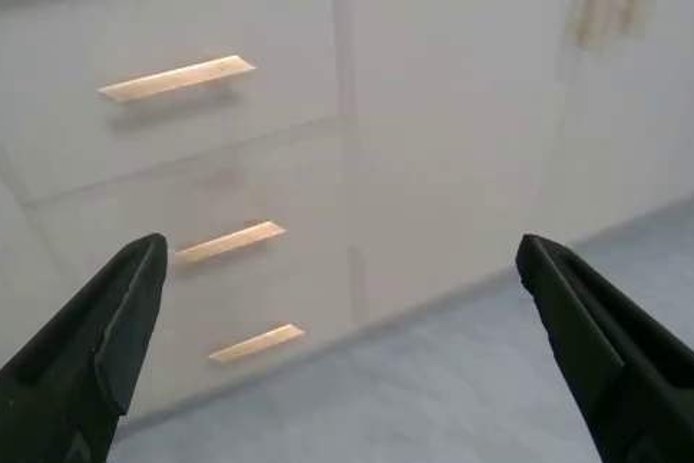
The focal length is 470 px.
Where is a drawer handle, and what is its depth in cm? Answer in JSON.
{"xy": [195, 73], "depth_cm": 53.2}
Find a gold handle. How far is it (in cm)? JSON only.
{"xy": [265, 230], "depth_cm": 71.9}
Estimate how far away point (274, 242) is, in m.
0.753
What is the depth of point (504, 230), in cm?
100.6
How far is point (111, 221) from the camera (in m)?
0.613
